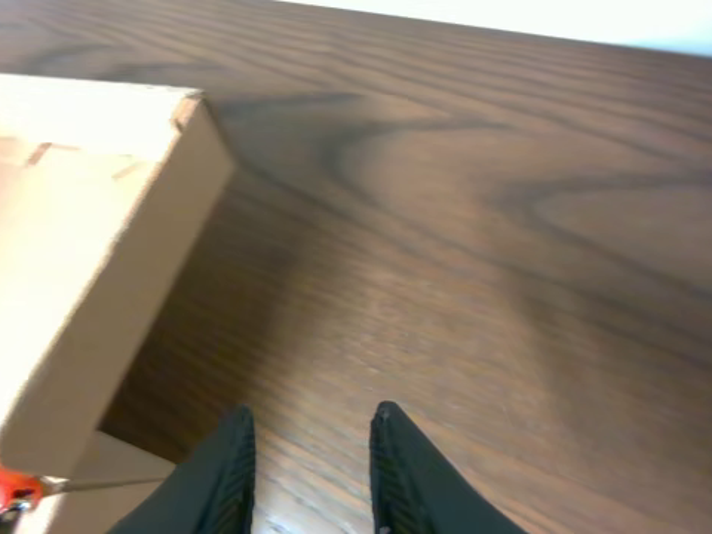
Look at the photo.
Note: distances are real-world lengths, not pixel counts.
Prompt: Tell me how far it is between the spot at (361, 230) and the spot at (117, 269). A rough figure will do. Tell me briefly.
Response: Looks like 141 millimetres.

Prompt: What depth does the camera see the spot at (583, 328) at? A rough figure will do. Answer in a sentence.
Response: The camera is 225 millimetres from the spot at (583, 328).

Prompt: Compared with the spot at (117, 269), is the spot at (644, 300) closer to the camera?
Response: no

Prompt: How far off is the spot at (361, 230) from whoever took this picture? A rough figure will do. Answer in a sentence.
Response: It's about 263 millimetres away.

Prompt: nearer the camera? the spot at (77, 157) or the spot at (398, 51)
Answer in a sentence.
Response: I'd say the spot at (77, 157).

